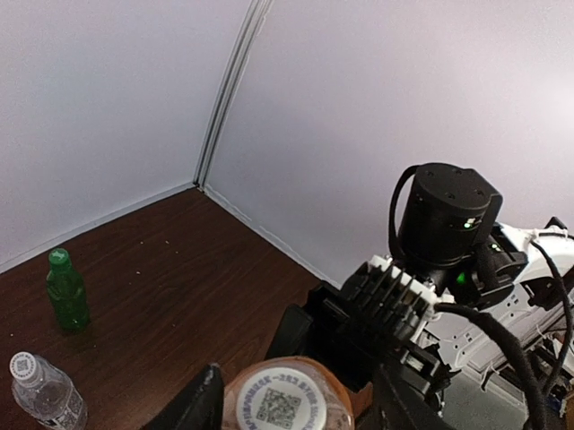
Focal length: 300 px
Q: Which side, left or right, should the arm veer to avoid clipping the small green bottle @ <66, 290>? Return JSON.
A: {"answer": "right"}
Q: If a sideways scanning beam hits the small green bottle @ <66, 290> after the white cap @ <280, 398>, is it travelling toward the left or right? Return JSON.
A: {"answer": "left"}
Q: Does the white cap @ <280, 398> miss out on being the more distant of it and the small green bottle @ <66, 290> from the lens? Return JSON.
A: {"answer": "yes"}
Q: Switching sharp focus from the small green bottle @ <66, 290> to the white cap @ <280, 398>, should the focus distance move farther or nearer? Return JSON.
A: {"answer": "nearer"}
